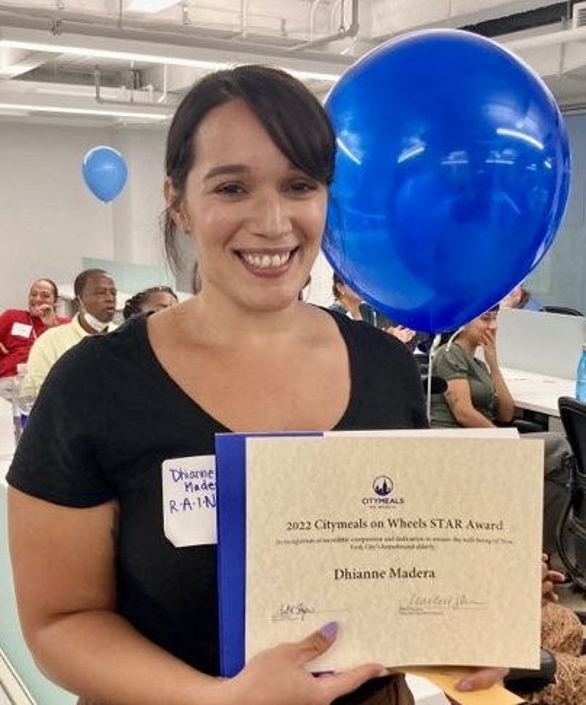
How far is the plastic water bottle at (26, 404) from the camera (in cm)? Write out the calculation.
Edge pixels: (27, 366), (14, 442)
Actual size ~ 26.2 cm
Size in the image = sqrt((27 - 14)**2 + (442 - 366)**2) = 77 px
Focal length ~ 790 px
Distance = focal length * actual size / size in the image = 790 * 26.2 / 77 = 268.8 cm
